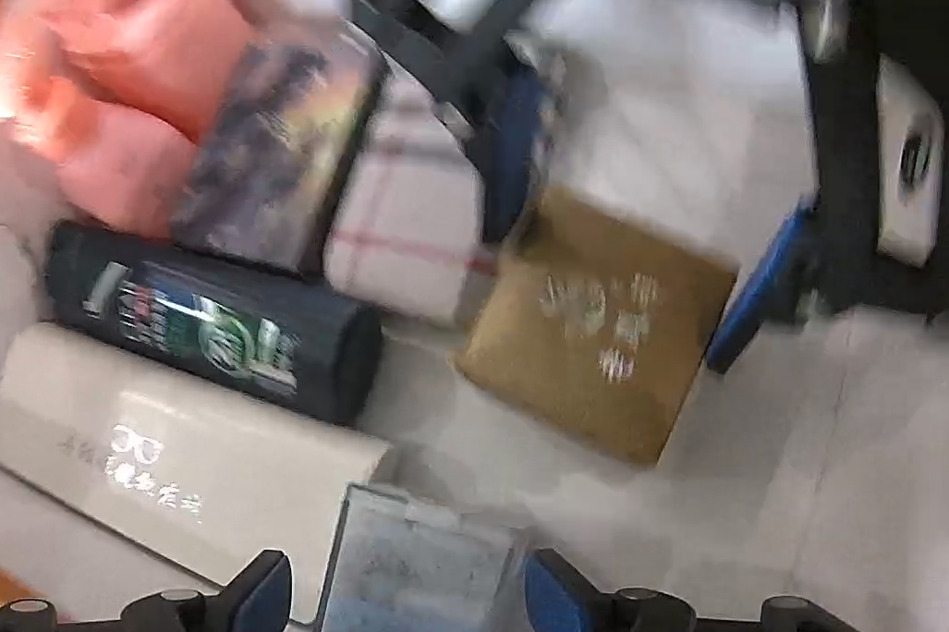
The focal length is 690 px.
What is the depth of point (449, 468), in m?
0.216
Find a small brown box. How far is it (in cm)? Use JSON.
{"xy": [591, 333], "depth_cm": 17.5}
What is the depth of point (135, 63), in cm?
20.8
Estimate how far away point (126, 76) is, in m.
0.211
